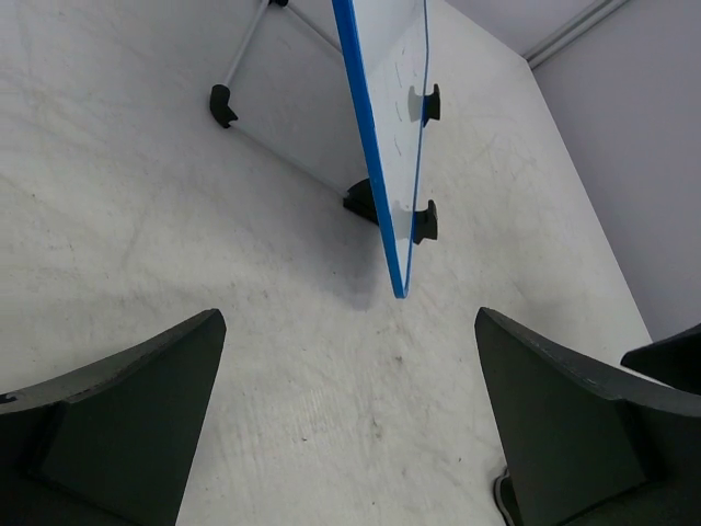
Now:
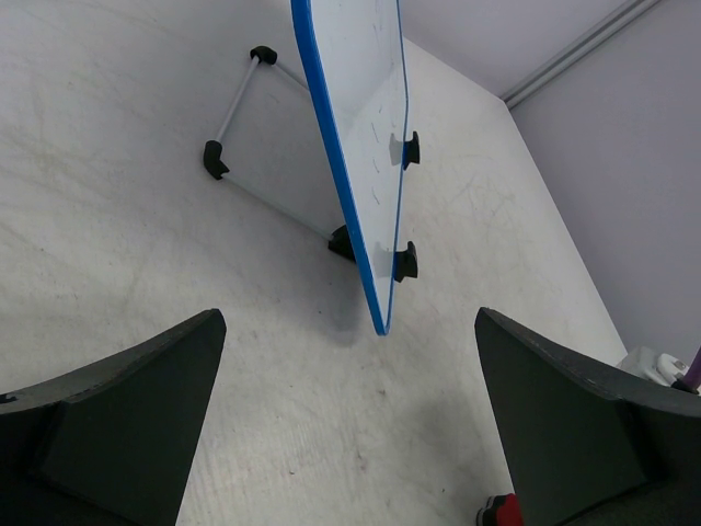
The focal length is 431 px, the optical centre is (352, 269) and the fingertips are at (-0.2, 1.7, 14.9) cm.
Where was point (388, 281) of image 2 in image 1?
[407, 242]
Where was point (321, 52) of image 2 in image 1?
out of view
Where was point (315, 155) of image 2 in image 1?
[330, 106]
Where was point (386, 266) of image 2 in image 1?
[404, 227]
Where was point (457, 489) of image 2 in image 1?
[474, 458]
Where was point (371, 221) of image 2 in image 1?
[392, 177]
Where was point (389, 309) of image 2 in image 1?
[407, 272]
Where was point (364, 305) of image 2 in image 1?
[381, 266]
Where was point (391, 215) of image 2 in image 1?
[410, 173]
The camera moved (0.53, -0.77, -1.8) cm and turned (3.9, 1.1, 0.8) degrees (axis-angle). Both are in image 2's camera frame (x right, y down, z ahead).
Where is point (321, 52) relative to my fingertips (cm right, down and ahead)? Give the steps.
In image 1: out of view, so can't triangulate
Estimated depth ≈ 14.7 cm
Right of the camera = (x - centre x) × depth / focal length = (321 - 352) × 14.7 / 431 = -1.1 cm
Down from the camera = (y - centre y) × depth / focal length = (52 - 269) × 14.7 / 431 = -7.4 cm
From the fingertips = (right, down, depth) - fingertips = (-1.1, -7.4, 14.7) - (-0.2, 1.7, 14.9) = (-0.9, -9.1, -0.2) cm
Between the fingers? no
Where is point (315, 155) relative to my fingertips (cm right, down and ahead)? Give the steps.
In image 1: (330, 106)
Lens distortion: small
With the camera's turn undone = (330, 106) rotated by (-3.9, -1.1, -0.8) degrees = (320, 139)
Shift in y = 139 - 155 = -16 px
Pixels from centre = 139 - 269 = -130 px
Depth = (focal length × move down - pixels from centre × move ahead) / shift = (431 × (-0.77) - (-130) × (-1.8)) / (-16) = (-331.87 - 234) / (-16) = -565.87 / (-16) = 35.4 cm
Right of the camera = (x - centre x) × depth / focal length = (315 - 352) × 35.4 / 431 = -3.0 cm
Down from the camera = (y - centre y) × depth / focal length = (155 - 269) × 35.4 / 431 = -9.4 cm
From the fingertips = (right, down, depth) - fingertips = (-3.0, -9.4, 35.4) - (-0.2, 1.7, 14.9) = (-2.8, -11.1, 20.5) cm
Between the fingers? no
